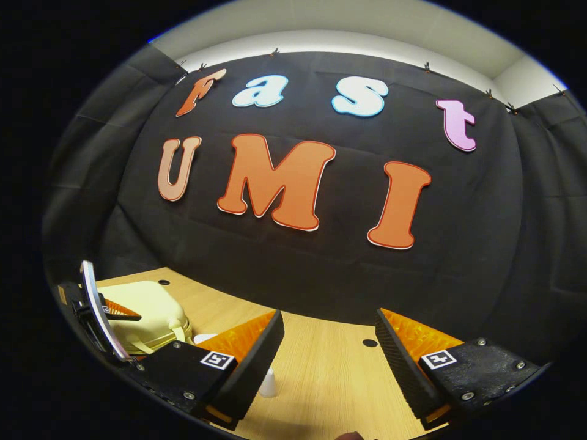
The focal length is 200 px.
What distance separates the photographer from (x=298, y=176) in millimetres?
574

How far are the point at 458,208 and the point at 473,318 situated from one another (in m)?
0.560

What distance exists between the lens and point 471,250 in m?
0.457

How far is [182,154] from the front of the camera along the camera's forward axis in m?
0.680

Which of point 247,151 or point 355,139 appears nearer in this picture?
point 355,139

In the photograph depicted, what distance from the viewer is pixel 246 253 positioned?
644 mm

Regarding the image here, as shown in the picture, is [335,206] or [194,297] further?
[194,297]

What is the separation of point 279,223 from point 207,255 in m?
0.334

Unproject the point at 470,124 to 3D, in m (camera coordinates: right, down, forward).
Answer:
(0.638, -0.434, 0.416)

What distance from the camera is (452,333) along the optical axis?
1.577 ft

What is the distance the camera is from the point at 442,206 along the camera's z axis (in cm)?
48.6

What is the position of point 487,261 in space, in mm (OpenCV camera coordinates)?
(699, 174, 433)

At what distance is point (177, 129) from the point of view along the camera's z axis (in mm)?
698

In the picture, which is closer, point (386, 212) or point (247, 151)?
point (386, 212)

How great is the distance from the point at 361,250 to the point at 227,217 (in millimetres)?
455

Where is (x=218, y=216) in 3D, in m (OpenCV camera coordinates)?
(-0.263, -0.014, 0.648)

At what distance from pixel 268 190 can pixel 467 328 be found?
3.410 feet

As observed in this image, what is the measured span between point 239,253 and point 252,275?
10.1 centimetres

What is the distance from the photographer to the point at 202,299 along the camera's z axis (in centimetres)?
62.7

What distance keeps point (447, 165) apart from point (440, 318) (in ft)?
2.159

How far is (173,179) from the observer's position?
0.690 metres
